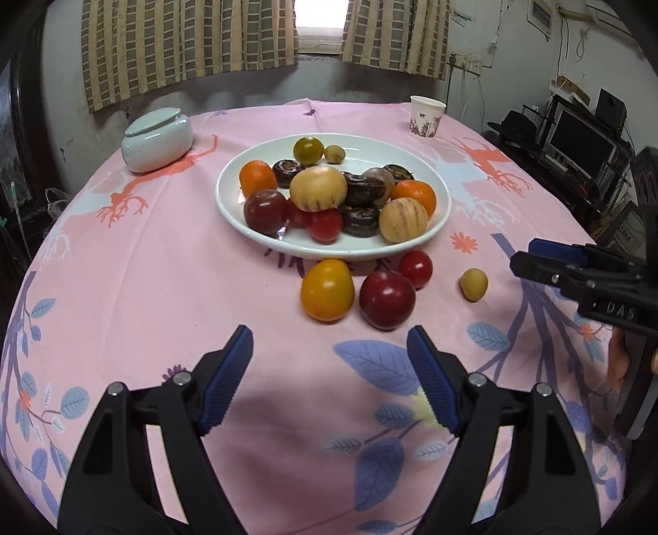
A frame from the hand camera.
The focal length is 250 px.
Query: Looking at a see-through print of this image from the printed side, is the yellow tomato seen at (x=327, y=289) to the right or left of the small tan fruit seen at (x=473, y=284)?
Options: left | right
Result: left
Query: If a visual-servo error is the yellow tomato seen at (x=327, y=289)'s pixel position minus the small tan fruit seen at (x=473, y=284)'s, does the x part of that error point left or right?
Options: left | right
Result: left
